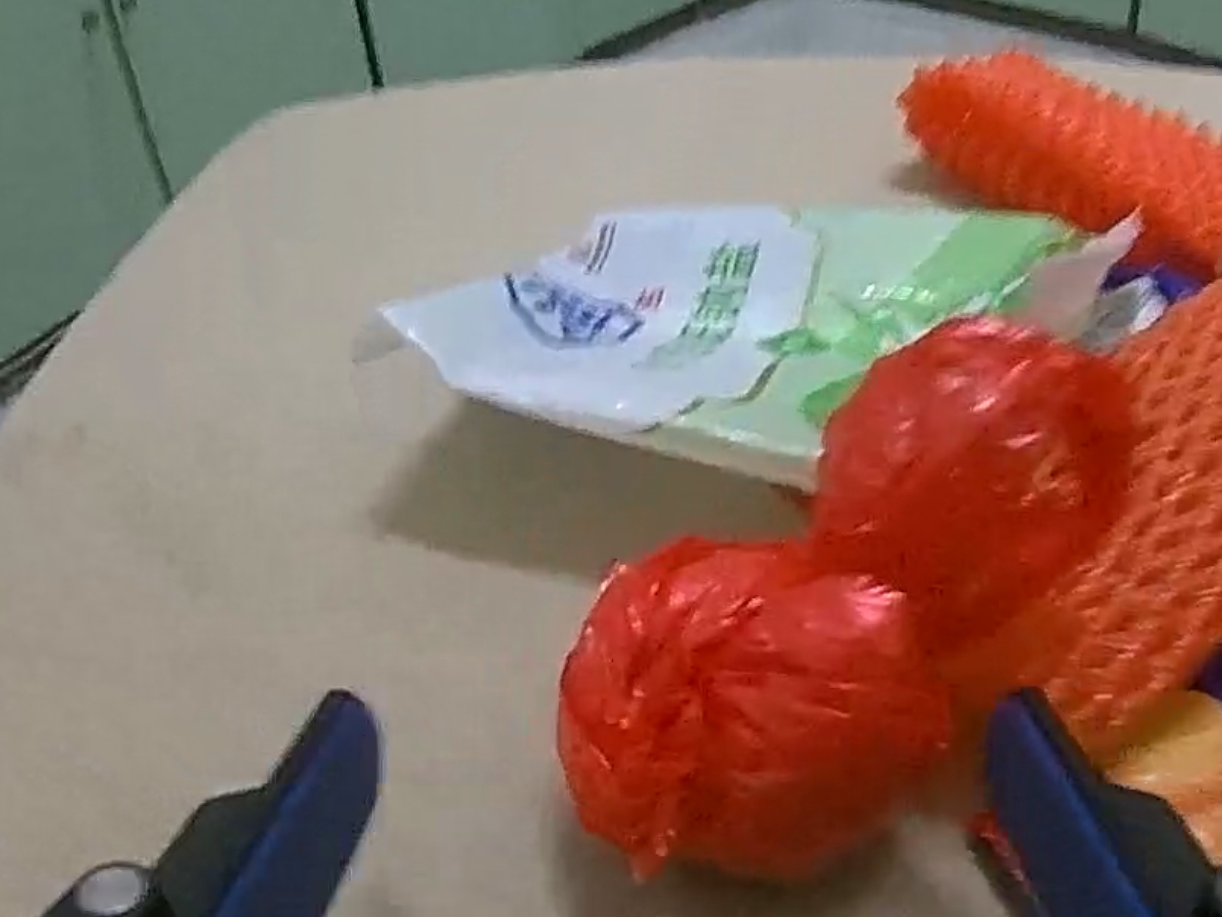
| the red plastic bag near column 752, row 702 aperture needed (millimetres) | 52 |
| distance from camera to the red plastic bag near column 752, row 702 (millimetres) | 113 |
